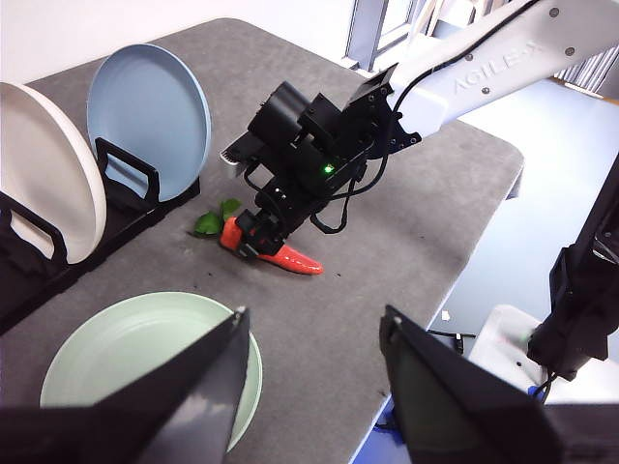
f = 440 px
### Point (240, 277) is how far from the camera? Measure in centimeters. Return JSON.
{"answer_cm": 55.4}

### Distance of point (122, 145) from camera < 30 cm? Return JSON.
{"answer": false}

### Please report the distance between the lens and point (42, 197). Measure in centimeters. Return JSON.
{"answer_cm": 51.0}

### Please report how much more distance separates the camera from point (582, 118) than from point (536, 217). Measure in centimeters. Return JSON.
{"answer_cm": 74.4}

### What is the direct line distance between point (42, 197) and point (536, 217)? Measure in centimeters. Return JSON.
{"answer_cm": 193.2}

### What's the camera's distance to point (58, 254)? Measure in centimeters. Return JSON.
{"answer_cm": 49.1}

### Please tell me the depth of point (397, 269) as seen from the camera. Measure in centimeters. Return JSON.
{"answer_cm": 60.5}

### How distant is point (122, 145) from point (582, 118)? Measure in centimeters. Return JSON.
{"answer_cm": 287.8}

